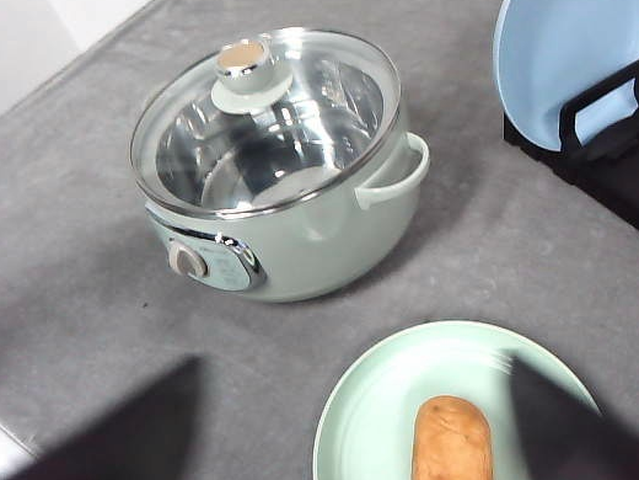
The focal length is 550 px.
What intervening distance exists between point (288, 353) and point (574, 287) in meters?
0.249

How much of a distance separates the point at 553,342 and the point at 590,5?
0.312 meters

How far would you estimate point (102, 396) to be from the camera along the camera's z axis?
506 mm

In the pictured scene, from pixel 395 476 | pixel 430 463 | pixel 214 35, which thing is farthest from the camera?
pixel 214 35

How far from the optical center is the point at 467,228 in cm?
52.2

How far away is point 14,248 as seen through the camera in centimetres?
66.6

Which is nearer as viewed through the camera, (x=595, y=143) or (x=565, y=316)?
(x=565, y=316)

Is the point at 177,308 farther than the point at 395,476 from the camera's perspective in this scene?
Yes

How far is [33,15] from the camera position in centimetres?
152.1

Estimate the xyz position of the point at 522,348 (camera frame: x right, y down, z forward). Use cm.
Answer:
(15.3, 8.2, 41.1)

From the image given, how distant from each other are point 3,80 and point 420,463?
1586 mm

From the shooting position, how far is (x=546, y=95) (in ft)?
1.712

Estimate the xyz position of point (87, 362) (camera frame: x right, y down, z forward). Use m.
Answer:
(-0.215, 0.114, 0.534)

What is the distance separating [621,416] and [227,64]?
39.1 cm

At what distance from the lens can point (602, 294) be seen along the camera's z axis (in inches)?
17.55

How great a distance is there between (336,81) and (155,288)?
0.897 ft

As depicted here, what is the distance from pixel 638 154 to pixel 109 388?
1.755ft

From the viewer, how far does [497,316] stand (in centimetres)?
45.7

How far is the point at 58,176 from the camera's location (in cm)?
73.6

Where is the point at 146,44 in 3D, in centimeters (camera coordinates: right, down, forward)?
(-27.6, -31.3, 91.2)

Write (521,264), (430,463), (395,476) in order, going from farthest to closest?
(521,264) → (395,476) → (430,463)

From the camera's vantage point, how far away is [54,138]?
795 millimetres
